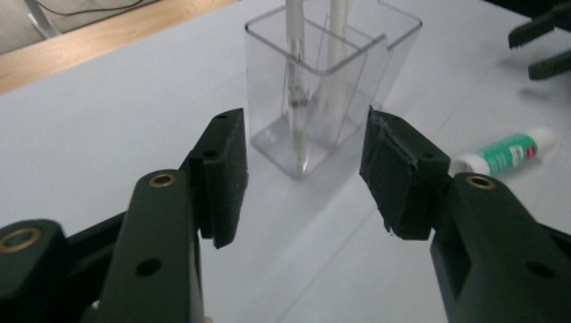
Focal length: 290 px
- the holder at pixel (337,81)–the surface at (313,89) distance: 15 mm
- Distance (the surface at (428,218), the surface at (365,217)): 130 mm
- camera-to-holder at pixel (337,81) distance: 158 mm
- range the surface at (533,131) to the surface at (550,88): 131 mm
- the surface at (257,197) depth: 216 mm
